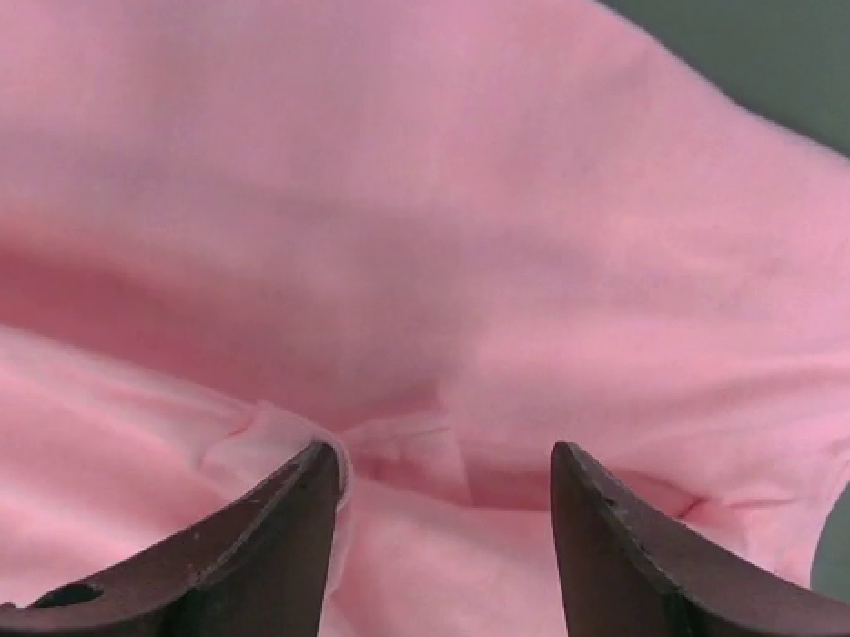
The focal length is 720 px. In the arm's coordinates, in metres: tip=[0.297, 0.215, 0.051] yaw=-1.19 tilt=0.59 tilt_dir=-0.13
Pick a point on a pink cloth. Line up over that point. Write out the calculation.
Pink cloth: pixel (239, 190)
Where the gripper would land: (401, 394)
Offset right in the picture ≈ -0.035 m
Offset up in the picture ≈ 0.052 m
Picture right, in the arm's axes = (cos(yaw), sin(yaw)) = (cos(-1.19), sin(-1.19)) = (0.372, -0.928)
Picture up, in the arm's axes = (-sin(yaw), cos(yaw)) = (0.928, 0.372)
Move = offset right · picture right + offset up · picture up = -0.035 · (0.372, -0.928) + 0.052 · (0.928, 0.372) = (0.035, 0.052) m
Goal = tip + move = (0.297, 0.215) + (0.035, 0.052) = (0.332, 0.267) m
Distance to move = √(0.035² + 0.052²) = 0.063 m
Already lined up (within 0.02 m)? 0.063 ≥ 0.02, so no
